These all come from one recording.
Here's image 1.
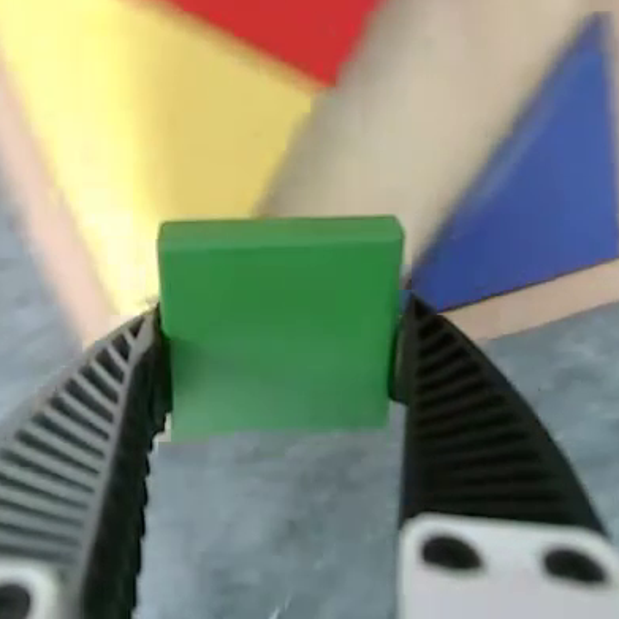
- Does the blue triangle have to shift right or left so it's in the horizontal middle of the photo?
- left
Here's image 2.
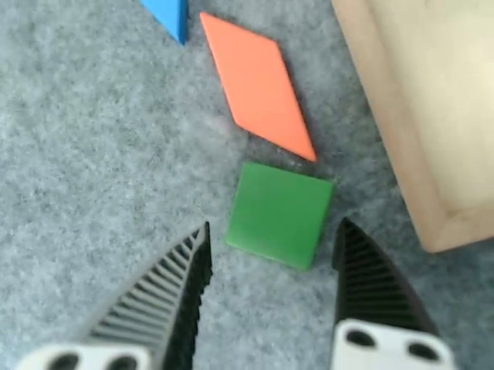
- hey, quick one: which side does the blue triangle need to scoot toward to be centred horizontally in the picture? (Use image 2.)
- right
